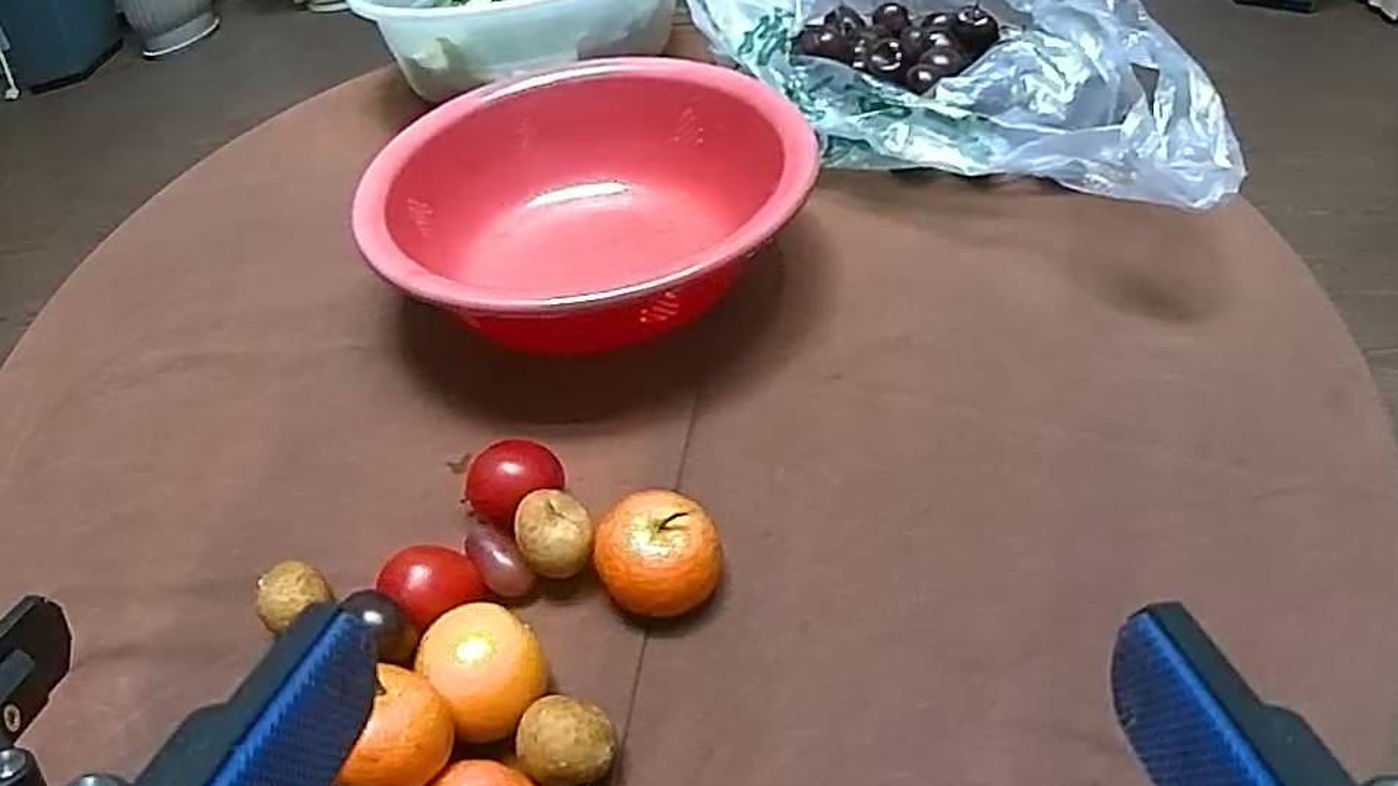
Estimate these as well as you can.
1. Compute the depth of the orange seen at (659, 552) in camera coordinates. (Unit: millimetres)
252 millimetres
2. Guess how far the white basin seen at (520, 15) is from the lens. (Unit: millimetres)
448 millimetres
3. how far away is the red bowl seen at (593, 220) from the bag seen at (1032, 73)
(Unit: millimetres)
225 millimetres
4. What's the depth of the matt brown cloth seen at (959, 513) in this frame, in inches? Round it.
11 inches
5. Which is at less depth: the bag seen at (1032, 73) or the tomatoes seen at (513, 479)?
the tomatoes
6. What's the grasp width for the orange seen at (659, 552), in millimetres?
39 millimetres
